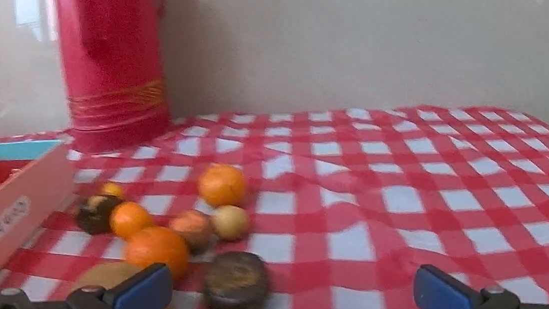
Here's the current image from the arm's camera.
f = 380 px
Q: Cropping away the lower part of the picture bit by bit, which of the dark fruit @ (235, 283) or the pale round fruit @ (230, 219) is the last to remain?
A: the pale round fruit
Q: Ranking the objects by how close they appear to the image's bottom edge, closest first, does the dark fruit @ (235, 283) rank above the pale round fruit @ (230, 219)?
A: yes
